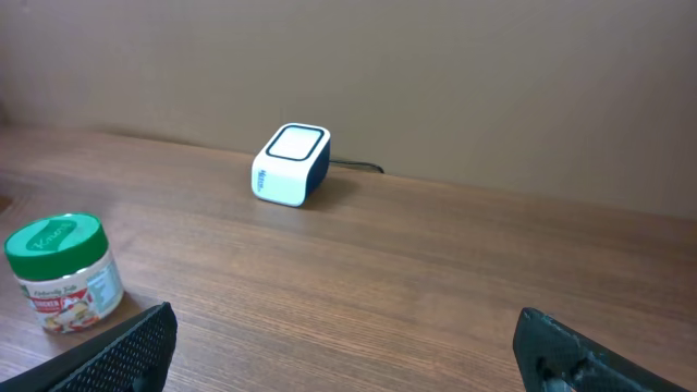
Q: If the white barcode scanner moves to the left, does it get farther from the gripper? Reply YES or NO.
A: YES.
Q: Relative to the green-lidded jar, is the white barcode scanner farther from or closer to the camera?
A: farther
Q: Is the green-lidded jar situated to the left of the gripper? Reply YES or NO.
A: YES.
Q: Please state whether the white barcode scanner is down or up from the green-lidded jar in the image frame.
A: up
